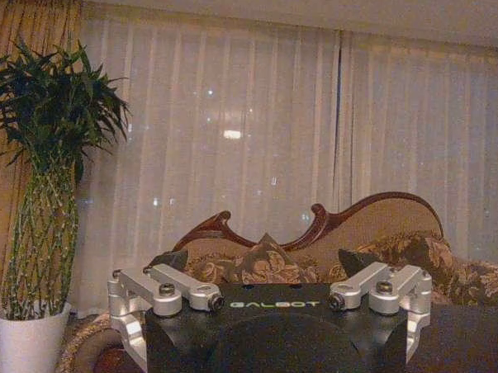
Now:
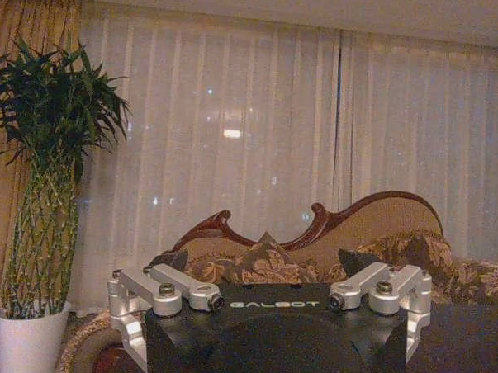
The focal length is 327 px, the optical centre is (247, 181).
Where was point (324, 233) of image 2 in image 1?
[324, 234]
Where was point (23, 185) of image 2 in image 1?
[23, 186]
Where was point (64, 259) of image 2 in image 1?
[64, 260]
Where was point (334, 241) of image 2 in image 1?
[334, 242]
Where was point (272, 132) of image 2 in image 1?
[272, 133]
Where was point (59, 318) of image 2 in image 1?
[60, 319]
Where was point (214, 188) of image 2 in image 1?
[214, 189]
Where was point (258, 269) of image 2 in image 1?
[258, 270]
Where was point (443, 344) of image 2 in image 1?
[444, 345]
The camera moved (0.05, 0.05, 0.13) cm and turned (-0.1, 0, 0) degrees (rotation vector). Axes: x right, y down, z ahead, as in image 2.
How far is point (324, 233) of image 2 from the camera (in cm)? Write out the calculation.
Match in image 1: (324, 234)
Lens distortion: small
Corrected for the turn = (324, 234) rotated by (0.1, 0, 0) degrees = (324, 233)
Parallax in x = 324 - 324 = 0 px, too small to triangulate
Depth by eye ≈ 200.6 cm
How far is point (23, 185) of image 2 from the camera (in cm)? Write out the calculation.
Match in image 1: (23, 186)
Lens distortion: small
Corrected for the turn = (23, 186) rotated by (0.1, 0, 0) degrees = (23, 185)
Parallax in x = 23 - 23 = 0 px, too small to triangulate
Depth by eye ≈ 226.9 cm
